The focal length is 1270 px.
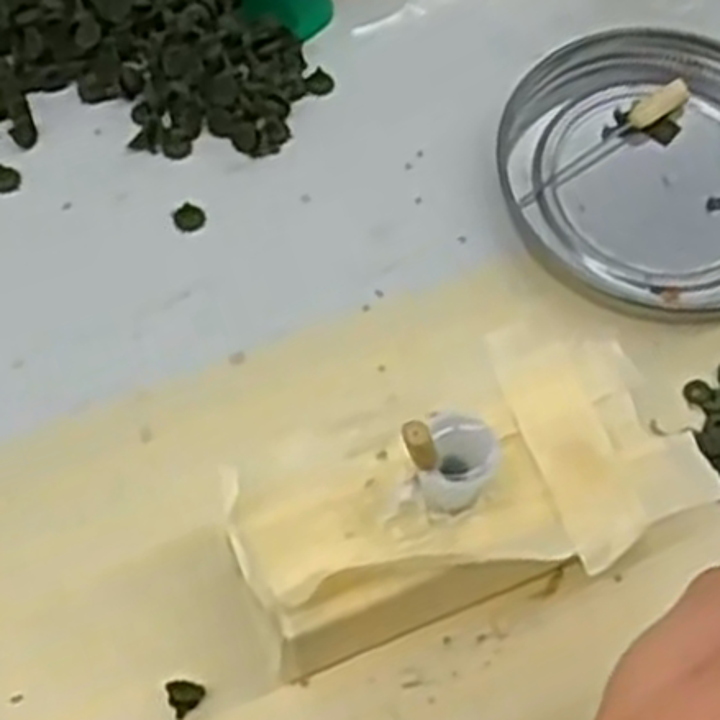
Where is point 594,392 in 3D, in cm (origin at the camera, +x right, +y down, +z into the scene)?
(4.5, 0.6, 24.4)

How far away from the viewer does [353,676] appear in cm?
25.3

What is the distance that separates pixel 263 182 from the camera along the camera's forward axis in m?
0.304

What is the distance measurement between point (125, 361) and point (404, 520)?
0.083 meters

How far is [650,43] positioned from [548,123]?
3.6 centimetres

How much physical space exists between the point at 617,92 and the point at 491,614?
137 mm

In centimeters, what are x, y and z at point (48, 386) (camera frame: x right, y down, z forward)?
(-6.8, 0.6, 28.0)

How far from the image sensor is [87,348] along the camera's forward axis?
28.4 cm

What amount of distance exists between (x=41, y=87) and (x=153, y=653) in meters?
0.144

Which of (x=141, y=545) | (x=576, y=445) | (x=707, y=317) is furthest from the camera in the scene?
(x=707, y=317)

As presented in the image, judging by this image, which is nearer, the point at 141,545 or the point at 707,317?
the point at 141,545

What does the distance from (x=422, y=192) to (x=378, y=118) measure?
2.4 cm

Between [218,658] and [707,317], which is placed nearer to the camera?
[218,658]

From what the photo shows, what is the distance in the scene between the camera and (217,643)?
0.255 meters

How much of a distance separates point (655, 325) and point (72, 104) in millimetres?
151

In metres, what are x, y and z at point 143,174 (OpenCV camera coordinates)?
(-0.052, -0.044, 0.305)

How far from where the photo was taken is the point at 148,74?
31.2 centimetres

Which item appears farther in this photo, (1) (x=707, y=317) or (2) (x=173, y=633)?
(1) (x=707, y=317)

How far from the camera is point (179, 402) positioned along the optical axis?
27.8cm

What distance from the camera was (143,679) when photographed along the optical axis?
0.252m

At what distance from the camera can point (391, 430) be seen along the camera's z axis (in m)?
0.240

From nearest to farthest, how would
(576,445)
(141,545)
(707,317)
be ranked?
(576,445), (141,545), (707,317)

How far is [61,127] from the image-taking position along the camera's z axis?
0.310 m
